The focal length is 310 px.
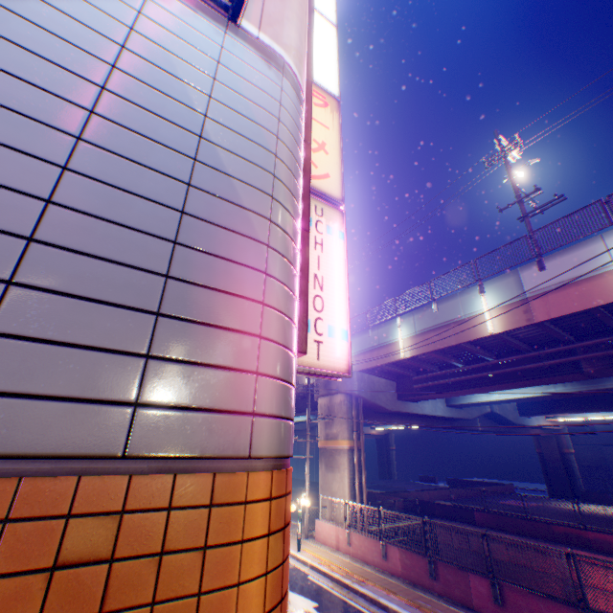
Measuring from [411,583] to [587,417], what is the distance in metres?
29.7

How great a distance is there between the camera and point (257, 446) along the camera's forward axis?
205 cm

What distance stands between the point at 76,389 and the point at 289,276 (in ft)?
5.84

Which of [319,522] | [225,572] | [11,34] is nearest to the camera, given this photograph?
[225,572]

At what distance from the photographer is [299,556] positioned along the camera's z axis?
46.9ft

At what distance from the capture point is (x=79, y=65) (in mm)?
2264

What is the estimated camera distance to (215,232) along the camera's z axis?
2.41 meters

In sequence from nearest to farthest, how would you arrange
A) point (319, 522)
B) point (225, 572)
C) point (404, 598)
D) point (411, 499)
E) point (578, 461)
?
point (225, 572) → point (404, 598) → point (319, 522) → point (411, 499) → point (578, 461)

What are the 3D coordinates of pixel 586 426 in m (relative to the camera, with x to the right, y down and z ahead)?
(37.79, 16.21, 41.34)

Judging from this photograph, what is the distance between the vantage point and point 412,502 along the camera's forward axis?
73.5 feet

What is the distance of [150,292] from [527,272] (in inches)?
592

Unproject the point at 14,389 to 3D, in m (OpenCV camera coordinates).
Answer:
(-1.41, 0.40, 1.48)

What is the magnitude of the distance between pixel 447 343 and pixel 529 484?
5167 cm

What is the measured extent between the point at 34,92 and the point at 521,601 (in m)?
14.5

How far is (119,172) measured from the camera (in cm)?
214

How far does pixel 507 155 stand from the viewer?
16703mm

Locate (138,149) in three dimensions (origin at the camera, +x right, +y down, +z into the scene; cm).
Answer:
(-125, -117, 229)

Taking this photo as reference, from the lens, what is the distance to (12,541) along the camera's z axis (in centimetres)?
132

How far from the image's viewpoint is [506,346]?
1546 centimetres

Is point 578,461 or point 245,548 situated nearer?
point 245,548

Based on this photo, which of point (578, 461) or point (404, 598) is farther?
point (578, 461)

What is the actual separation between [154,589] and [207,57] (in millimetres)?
4172

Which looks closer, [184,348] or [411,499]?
[184,348]
